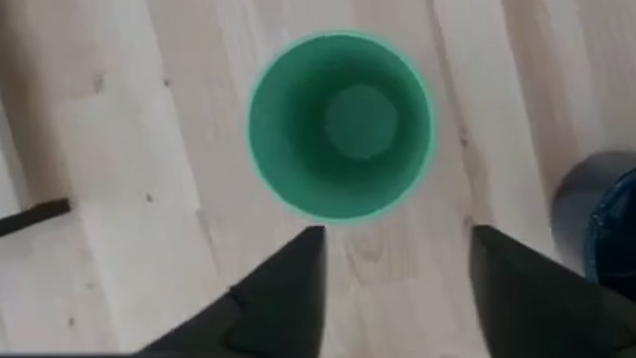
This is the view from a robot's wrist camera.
Say how far the spot at column 292, row 19 is from the spot at column 442, row 121. In inches, please. Leave out the unit.
4.8

Is the separation between the spot at column 442, row 121 and the camera under 6.6 in?
no

Length of the straight line joining the spot at column 200, row 46 and the spot at column 277, row 131, in inches? Leave out the unit.
5.1

Does the spot at column 288, row 154 fall at a range of less than 5.2 in from the camera?
no

Determine whether the spot at column 189, row 252 is positioned farther from the camera than the spot at column 277, row 131.
yes

